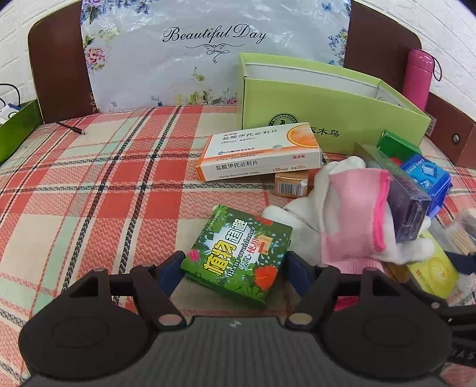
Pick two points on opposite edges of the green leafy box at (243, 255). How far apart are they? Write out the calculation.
Real size ~ 5.7 cm
Edges: (196, 239), (280, 268)
Size in pixels = sqrt((280 - 196)**2 + (268 - 239)**2) = 89 px
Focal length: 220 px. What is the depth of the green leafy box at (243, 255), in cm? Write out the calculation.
Depth = focal length * real size / size in pixels = 220 * 5.7 / 89 = 14.1 cm
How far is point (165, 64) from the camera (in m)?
0.32
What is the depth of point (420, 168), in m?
0.18
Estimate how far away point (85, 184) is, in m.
0.21
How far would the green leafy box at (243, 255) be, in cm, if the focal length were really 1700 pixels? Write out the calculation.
Depth = focal length * real size / size in pixels = 1700 * 5.7 / 89 = 108.9 cm
